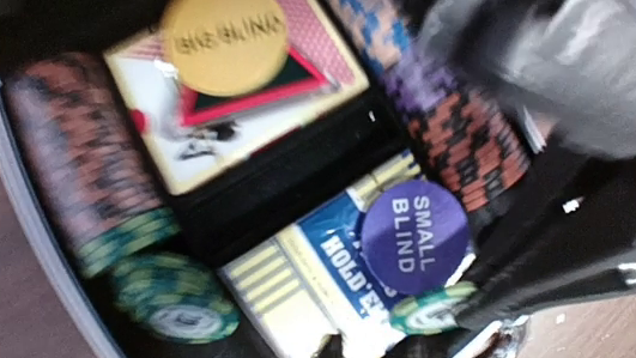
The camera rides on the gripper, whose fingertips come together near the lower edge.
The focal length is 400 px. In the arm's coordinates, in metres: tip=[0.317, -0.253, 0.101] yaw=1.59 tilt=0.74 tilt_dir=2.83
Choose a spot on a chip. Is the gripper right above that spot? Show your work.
Chip: at (425, 314)
Going straight down, the gripper lands at: (337, 316)
Gap right in the image: about 0.027 m
Gap up in the image: about 0.003 m
Image right, in the arm's axes = (cos(yaw), sin(yaw)) = (cos(1.59), sin(1.59)) = (-0.019, 1.000)
Image up, in the arm's axes = (-sin(yaw), cos(yaw)) = (-1.000, -0.019)
Move = gap right * image right + gap up * image up = 0.027 * (-0.019, 1.000) + 0.003 * (-1.000, -0.019) = (-0.004, 0.027) m
Target = tip + move = (0.317, -0.253) + (-0.004, 0.027) = (0.313, -0.226) m
Distance to move = sqrt((-0.004)^2 + 0.027^2) = 0.027 m
Lined up (within 0.02 m)? 0.027 >= 0.02, so no
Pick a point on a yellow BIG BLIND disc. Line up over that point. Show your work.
Yellow BIG BLIND disc: at (225, 29)
Going straight down, the gripper lands at: (337, 316)
Gap right in the image: about -0.050 m
Gap up in the image: about 0.105 m
Image right, in the arm's axes = (cos(yaw), sin(yaw)) = (cos(1.59), sin(1.59)) = (-0.019, 1.000)
Image up, in the arm's axes = (-sin(yaw), cos(yaw)) = (-1.000, -0.019)
Move = gap right * image right + gap up * image up = -0.050 * (-0.019, 1.000) + 0.105 * (-1.000, -0.019) = (-0.104, -0.052) m
Target = tip + move = (0.317, -0.253) + (-0.104, -0.052) = (0.213, -0.305) m
Distance to move = sqrt((-0.104)^2 + (-0.052)^2) = 0.116 m
Already lined up (within 0.02 m)? 0.116 >= 0.02, so no
